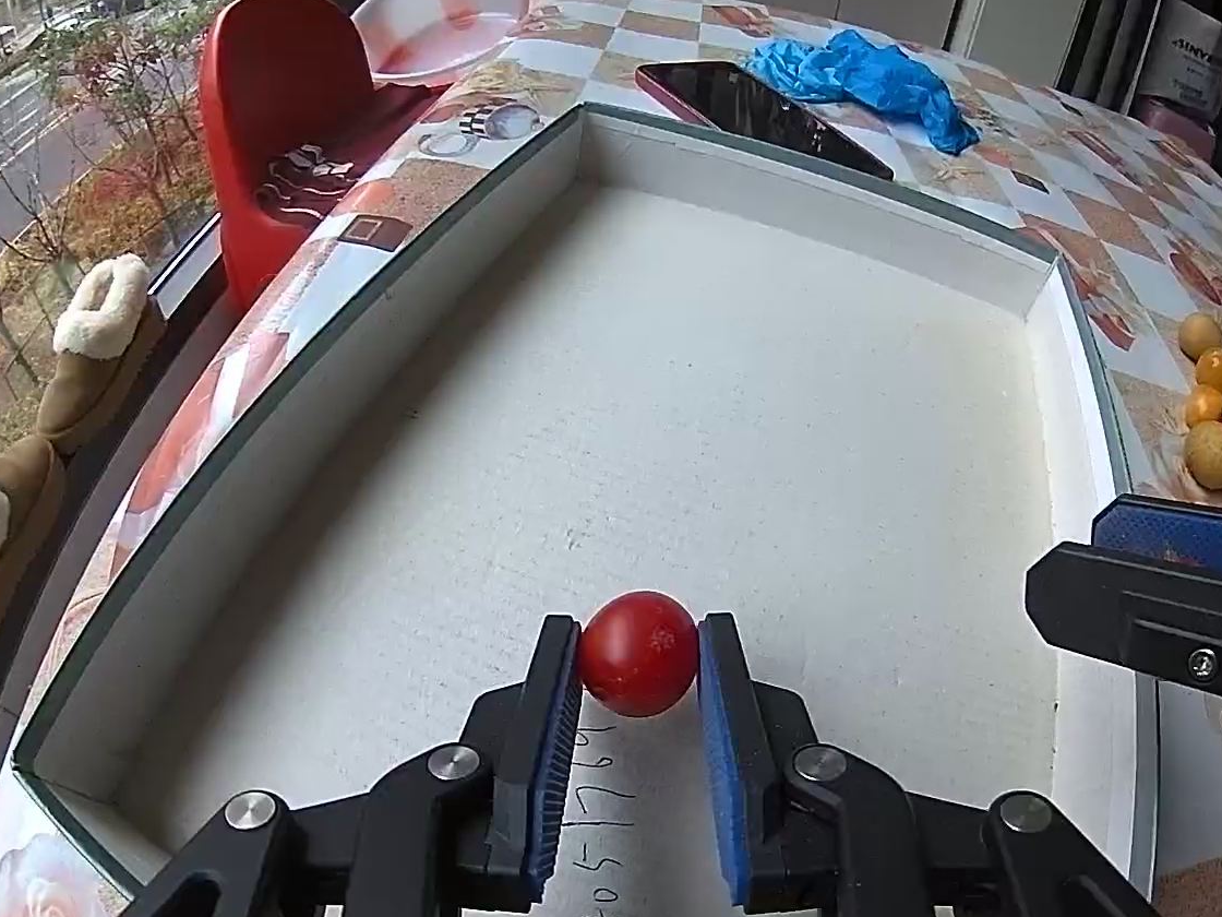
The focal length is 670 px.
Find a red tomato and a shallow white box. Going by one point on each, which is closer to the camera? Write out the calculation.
Red tomato: pixel (636, 648), depth ~ 11.2 cm
Shallow white box: pixel (788, 392), depth ~ 20.0 cm
Depths: 11.2 < 20.0
Answer: red tomato
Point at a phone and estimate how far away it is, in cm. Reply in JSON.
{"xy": [703, 92], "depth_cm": 34.2}
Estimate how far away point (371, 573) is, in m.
0.15
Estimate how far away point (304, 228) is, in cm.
68.6
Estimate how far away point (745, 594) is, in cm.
15.4
